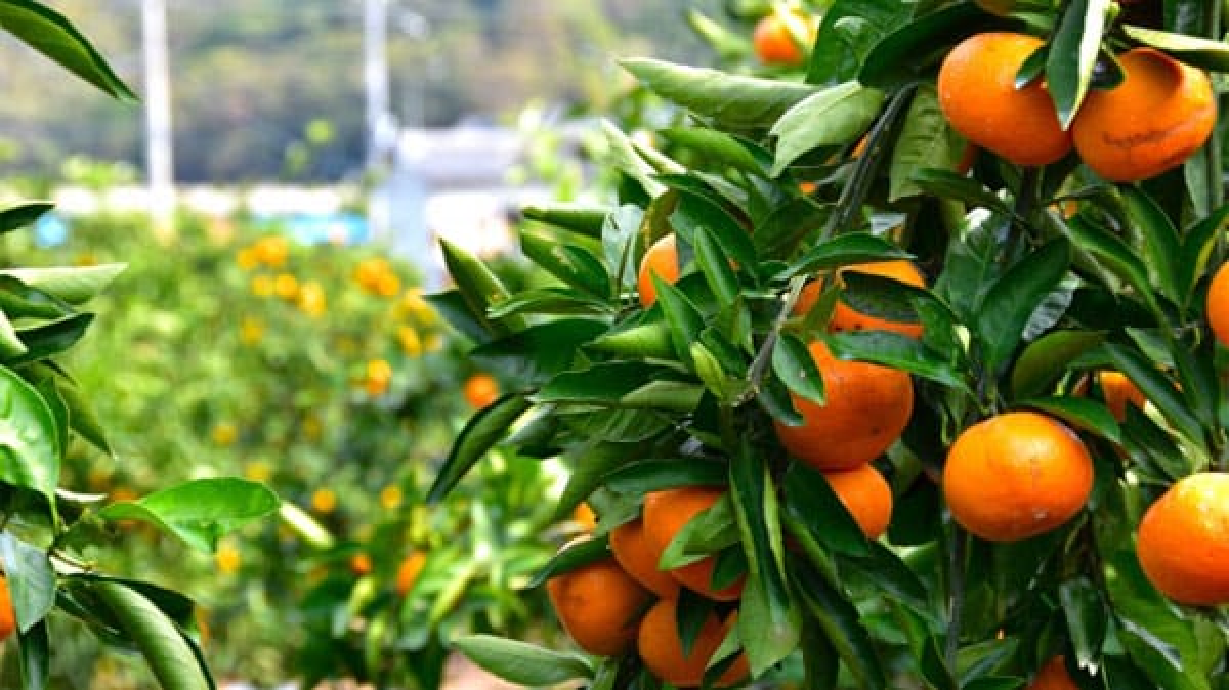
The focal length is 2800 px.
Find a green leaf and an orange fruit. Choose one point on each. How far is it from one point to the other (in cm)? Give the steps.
Green leaf: at (763, 564), depth ≈ 114.9 cm
Orange fruit: at (1016, 476), depth ≈ 115.4 cm
Offset in the image plane ≈ 11.1 cm
Depth offset = 115.4 − 114.9 = 0.5 cm
Straight-line distance = √(offset in the image plane² + depth offset²) = √(11.1² + 0.5²) = 11.1 cm
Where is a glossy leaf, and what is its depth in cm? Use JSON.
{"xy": [719, 93], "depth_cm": 130.0}
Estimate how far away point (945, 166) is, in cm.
122.7
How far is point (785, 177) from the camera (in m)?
1.257
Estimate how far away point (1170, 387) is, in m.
1.198
